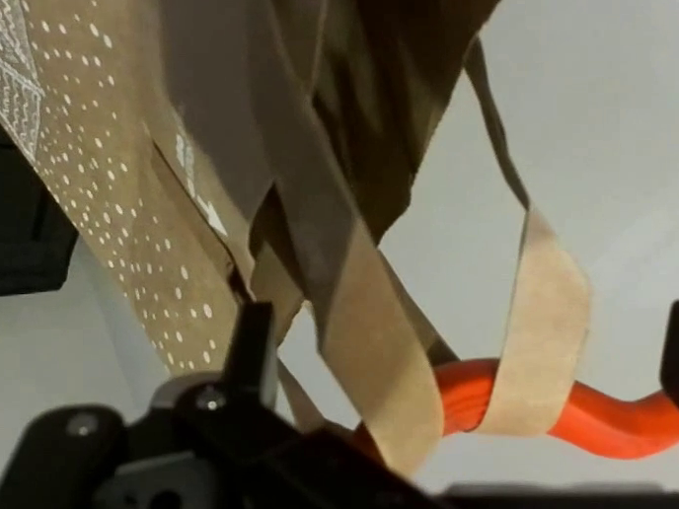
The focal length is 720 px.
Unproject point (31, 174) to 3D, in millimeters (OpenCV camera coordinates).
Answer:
(-474, -124, 1115)

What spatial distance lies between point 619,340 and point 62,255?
1008 millimetres

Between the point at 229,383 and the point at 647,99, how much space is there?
53.1cm

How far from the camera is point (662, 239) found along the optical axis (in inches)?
22.91

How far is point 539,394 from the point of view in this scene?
176 mm

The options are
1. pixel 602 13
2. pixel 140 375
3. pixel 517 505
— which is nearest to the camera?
pixel 517 505

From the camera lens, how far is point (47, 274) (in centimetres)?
133.7

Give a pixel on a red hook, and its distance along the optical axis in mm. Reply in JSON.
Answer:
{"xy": [626, 426], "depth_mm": 193}

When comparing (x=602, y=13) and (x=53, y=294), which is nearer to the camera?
(x=602, y=13)

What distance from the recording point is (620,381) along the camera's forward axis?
2.101ft

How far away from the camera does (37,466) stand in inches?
3.86

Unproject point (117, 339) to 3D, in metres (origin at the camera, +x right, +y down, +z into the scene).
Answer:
(-0.419, 0.162, 1.368)

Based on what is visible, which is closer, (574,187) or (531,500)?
(531,500)

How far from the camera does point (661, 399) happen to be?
204mm

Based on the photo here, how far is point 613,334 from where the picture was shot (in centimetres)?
63.5

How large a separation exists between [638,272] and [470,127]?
8.29 inches

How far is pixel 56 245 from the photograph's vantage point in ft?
4.194

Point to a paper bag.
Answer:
[99, 100]

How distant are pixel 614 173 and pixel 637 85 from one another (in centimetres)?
7.3
